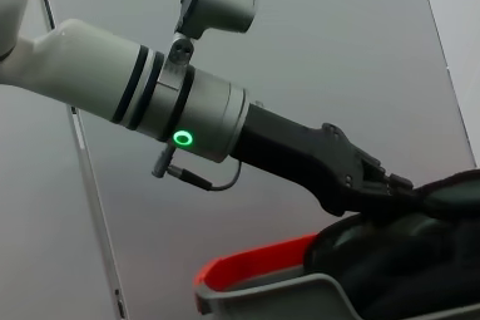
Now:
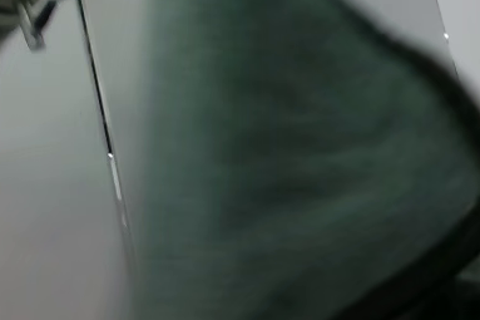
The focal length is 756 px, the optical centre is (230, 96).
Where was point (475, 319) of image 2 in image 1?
[443, 261]
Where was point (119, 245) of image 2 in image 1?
[84, 195]
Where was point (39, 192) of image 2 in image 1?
out of view
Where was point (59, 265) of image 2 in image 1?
[22, 218]
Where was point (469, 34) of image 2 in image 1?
out of view
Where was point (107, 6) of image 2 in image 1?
out of view
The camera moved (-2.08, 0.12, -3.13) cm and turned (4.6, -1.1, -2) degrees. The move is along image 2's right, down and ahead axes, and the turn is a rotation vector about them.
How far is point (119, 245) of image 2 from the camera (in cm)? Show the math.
Same point in image 1: (84, 195)
Lens distortion: small
Corrected for the turn = (84, 195) rotated by (-4.6, 1.1, 2) degrees = (93, 252)
Shift in x = 93 - 119 = -26 px
Pixels from centre = 93 - 230 = -137 px
Depth = (focal length * move right - pixels from centre * move ahead) / shift = (756 * (-2.08) - (-137) * (-3.13)) / (-26) = (-1572.48 - 428.81) / (-26) = -2001.29 / (-26) = 77.0 cm
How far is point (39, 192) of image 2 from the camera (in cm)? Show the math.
Same point in image 1: out of view, so can't triangulate
Depth ≈ 75.6 cm
